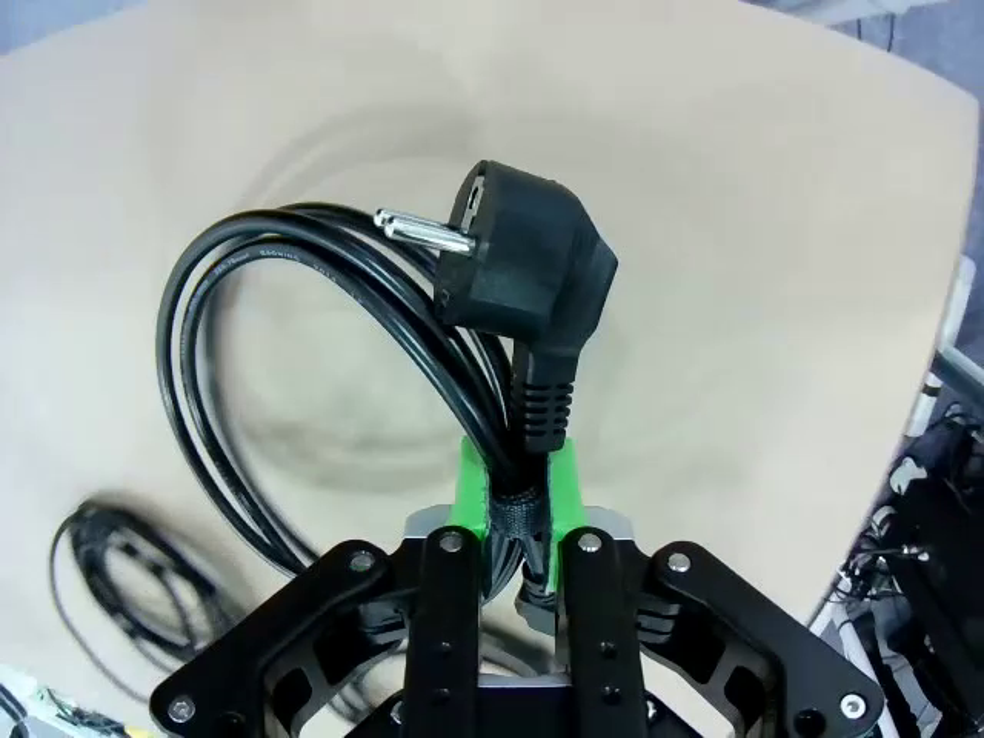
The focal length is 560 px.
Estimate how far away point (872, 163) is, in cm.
16.3
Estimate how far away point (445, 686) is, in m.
0.075
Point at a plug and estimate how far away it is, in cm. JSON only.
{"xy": [528, 268], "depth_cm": 11.3}
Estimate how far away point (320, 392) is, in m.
0.221
